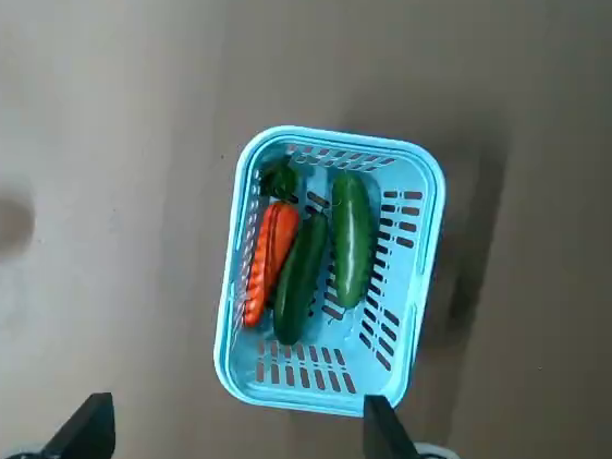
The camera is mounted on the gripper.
**Question:** Is the gripper to the left of the shopping basket seen at (411, 303) in the image? (yes/no)
**Answer:** Yes.

**Question:** Tell me how far into the scene the shopping basket seen at (411, 303) sits, measured from the camera. Give it in centimeters.
**Answer:** Approximately 42.6 cm.

